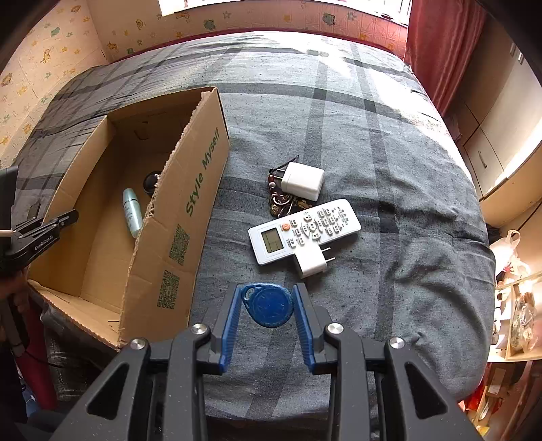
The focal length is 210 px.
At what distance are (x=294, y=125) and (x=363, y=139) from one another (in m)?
0.13

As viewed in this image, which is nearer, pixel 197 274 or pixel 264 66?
pixel 197 274

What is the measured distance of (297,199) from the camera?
0.28 m

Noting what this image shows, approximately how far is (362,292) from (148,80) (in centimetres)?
84.4

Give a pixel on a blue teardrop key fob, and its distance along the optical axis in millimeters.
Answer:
(269, 304), 116 millimeters

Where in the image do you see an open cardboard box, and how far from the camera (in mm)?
(176, 217), 175 mm

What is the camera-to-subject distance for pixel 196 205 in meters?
0.22

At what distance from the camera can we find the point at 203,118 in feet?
0.64

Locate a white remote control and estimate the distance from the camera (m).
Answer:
(305, 231), 0.240 m

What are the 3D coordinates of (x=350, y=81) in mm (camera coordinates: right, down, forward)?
(218, -405, 405)

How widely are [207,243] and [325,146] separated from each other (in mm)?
235

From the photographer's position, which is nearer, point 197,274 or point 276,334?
point 276,334

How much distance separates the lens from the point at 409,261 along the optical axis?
8.80 inches

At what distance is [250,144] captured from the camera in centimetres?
31.0

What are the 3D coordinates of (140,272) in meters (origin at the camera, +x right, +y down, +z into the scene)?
(-0.092, 0.027, 0.129)

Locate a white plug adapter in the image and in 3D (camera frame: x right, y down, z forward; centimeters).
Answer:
(313, 263), at (5.0, 3.0, 21.9)

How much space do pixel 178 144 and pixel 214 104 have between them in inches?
3.78

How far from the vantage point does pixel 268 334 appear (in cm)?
20.7

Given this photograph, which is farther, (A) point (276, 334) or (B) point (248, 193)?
(B) point (248, 193)

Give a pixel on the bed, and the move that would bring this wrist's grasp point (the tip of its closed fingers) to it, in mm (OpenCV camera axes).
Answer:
(390, 170), offset (197, -142, 153)

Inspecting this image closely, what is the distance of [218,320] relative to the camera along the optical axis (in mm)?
85

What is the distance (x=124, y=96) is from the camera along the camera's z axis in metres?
0.47
